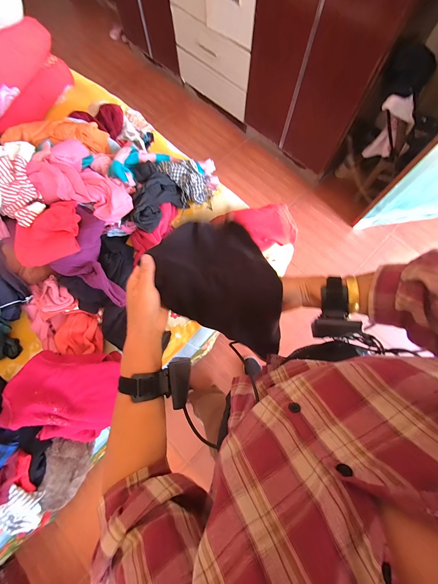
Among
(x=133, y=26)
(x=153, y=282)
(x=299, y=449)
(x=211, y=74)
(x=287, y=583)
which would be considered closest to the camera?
(x=287, y=583)

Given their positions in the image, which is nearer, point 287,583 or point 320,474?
point 287,583

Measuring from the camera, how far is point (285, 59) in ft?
4.01

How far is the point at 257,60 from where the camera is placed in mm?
1318

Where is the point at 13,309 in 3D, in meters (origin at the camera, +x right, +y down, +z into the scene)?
(-0.742, 0.062, 0.849)

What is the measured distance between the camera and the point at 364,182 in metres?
1.56

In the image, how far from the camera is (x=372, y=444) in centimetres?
20.1

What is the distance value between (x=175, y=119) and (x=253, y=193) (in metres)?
0.94

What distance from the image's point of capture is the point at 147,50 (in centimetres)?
189.4

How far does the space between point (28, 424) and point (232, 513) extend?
2.395 ft

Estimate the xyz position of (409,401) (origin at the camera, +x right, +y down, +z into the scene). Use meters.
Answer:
(0.165, 0.095, 0.204)

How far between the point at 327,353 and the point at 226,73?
1.85 meters

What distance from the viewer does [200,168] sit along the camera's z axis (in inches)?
40.59

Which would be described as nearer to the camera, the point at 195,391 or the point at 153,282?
the point at 153,282

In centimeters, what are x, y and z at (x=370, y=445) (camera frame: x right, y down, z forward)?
(12.9, 13.1, 20.0)

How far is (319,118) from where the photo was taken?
1.31 metres

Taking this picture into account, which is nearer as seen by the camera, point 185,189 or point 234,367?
point 185,189

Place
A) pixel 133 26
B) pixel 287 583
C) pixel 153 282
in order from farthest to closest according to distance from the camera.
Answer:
pixel 133 26
pixel 153 282
pixel 287 583

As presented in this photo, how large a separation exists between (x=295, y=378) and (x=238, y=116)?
195.9cm

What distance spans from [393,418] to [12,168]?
3.697 feet

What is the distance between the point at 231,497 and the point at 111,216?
0.84 metres

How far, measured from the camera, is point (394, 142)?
1202mm

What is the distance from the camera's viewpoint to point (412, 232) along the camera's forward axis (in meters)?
1.55
